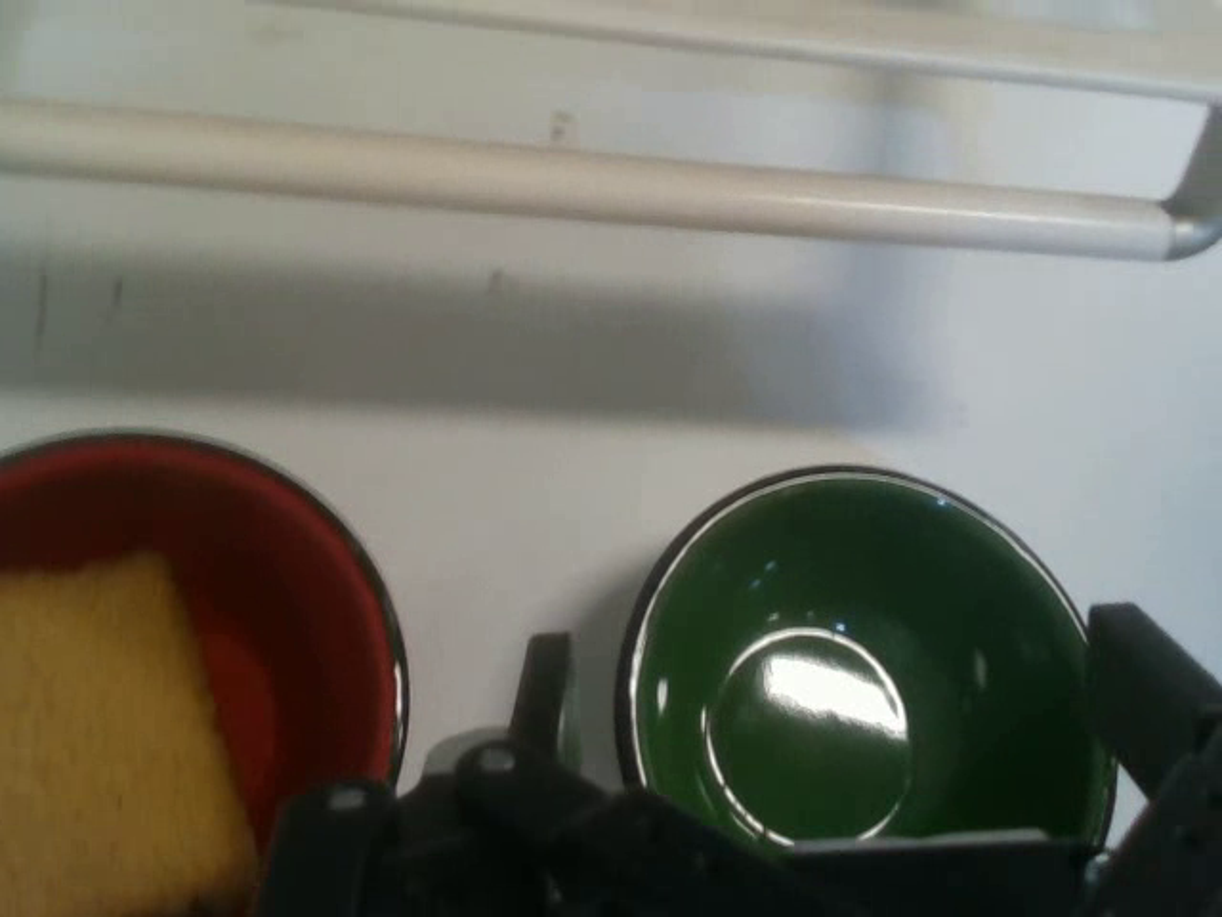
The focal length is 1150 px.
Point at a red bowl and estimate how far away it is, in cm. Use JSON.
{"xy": [281, 591], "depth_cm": 34.7}
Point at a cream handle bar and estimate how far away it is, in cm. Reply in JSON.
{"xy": [48, 138], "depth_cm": 28.1}
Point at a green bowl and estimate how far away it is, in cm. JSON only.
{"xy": [854, 660], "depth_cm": 40.2}
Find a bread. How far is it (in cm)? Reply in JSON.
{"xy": [121, 807], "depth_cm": 31.8}
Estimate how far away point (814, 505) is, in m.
0.373
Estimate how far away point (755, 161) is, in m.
0.487
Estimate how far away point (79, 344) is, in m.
0.404
